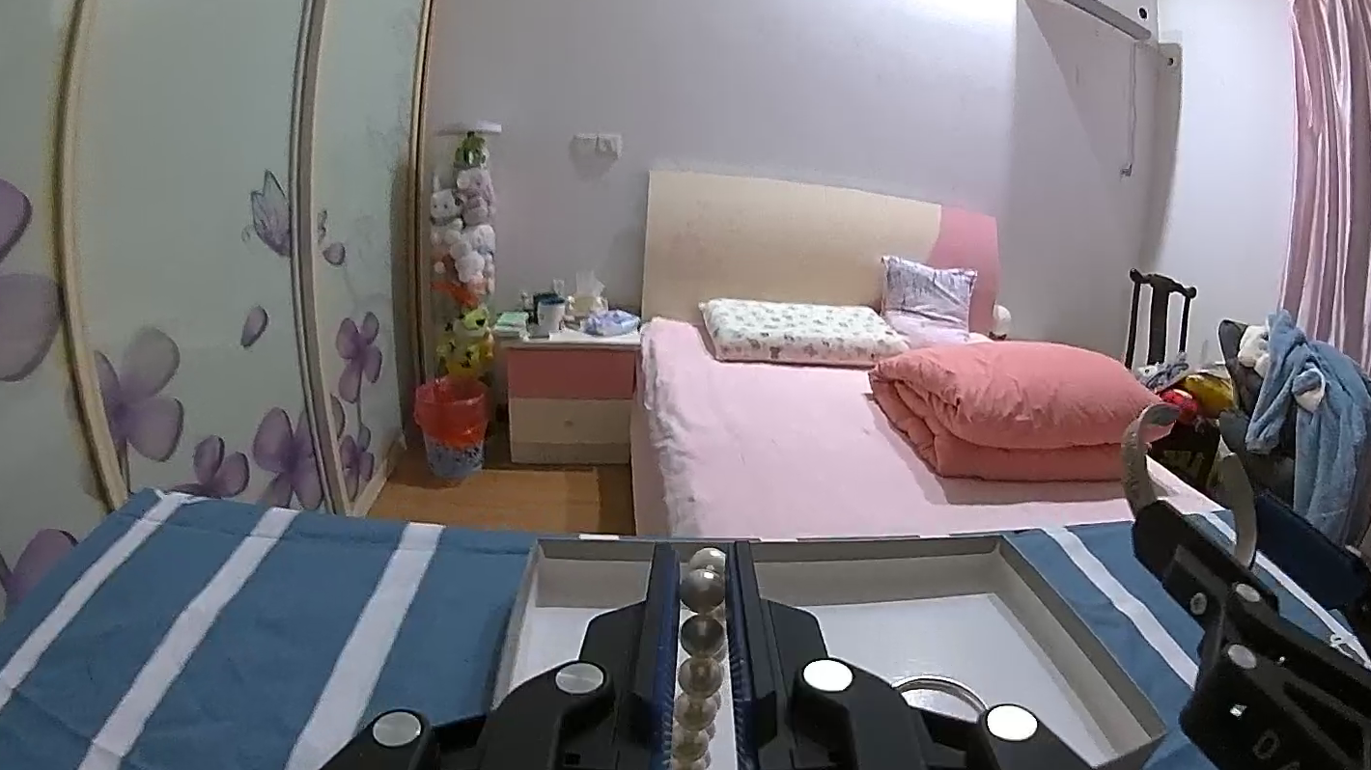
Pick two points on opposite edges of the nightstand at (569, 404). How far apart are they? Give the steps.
Actual size ≈ 46.5 cm
Endpoints: (569, 329), (569, 463)
Size in the image = 463 − 329 = 134 px
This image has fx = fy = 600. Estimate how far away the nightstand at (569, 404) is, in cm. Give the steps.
Depth = focal length × actual size ÷ size in the image = 600 × 46.5 ÷ 134 = 208.2 cm
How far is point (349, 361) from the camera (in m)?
1.52
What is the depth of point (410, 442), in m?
2.06
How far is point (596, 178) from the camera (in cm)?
204.0
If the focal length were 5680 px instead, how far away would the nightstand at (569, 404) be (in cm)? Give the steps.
Depth = focal length × actual size ÷ size in the image = 5680 × 46.5 ÷ 134 = 1971.0 cm
